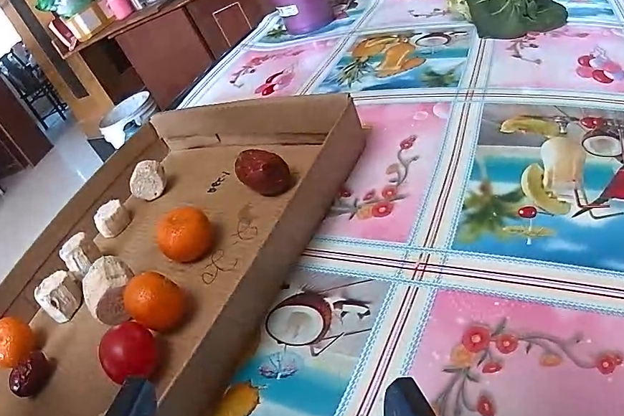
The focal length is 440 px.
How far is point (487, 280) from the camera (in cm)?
17.5
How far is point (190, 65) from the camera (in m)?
1.515
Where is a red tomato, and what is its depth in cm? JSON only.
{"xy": [129, 353], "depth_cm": 19.7}
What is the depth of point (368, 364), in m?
0.174
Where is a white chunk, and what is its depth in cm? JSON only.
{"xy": [105, 282], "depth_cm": 22.9}
